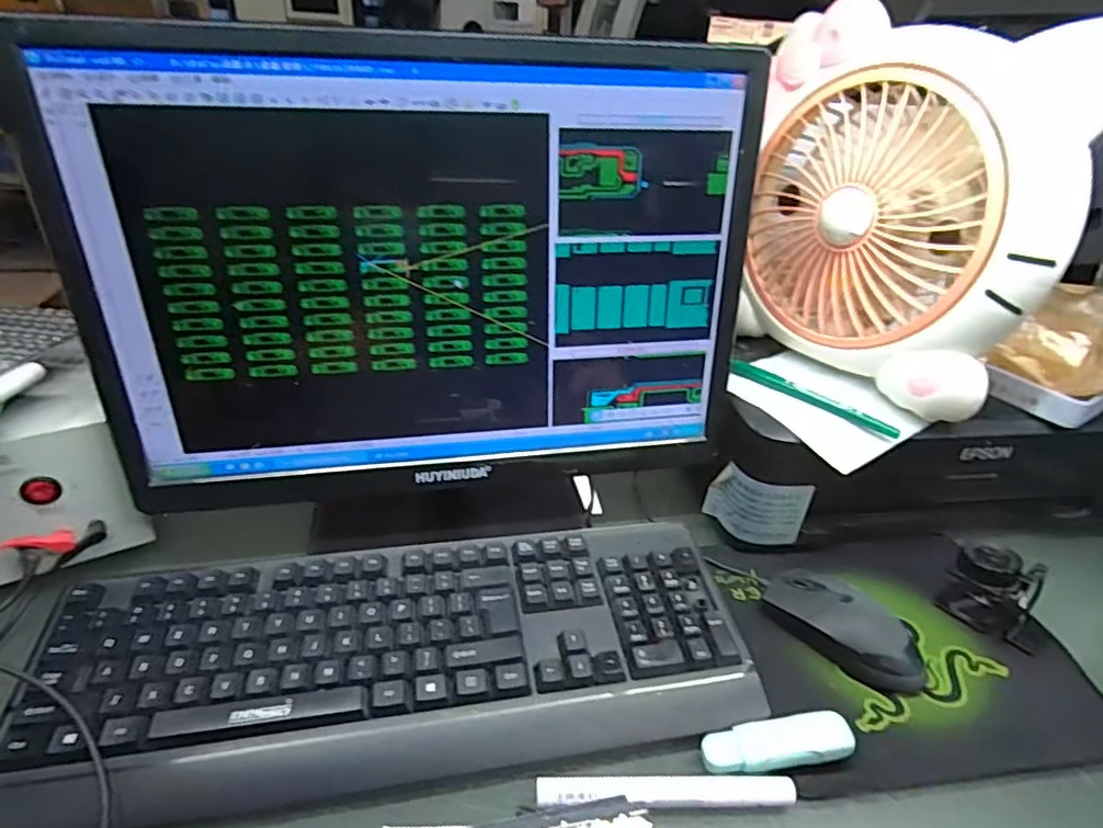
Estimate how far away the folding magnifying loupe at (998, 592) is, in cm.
46.5
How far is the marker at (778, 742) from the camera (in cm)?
37.4
